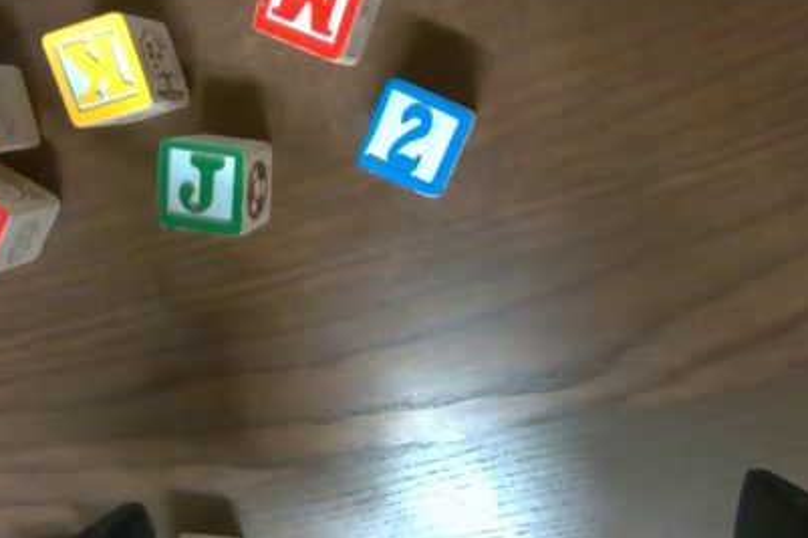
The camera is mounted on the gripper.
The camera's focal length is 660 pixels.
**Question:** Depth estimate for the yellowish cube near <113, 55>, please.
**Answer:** Roughly 21.0 cm.

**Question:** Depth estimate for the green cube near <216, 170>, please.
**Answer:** Roughly 21.8 cm.

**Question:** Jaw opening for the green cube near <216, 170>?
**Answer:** Roughly 3.8 cm.

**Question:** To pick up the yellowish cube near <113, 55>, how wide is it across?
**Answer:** Roughly 3.9 cm.

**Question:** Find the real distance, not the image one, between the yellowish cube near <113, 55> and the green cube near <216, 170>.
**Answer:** Roughly 4.8 cm.

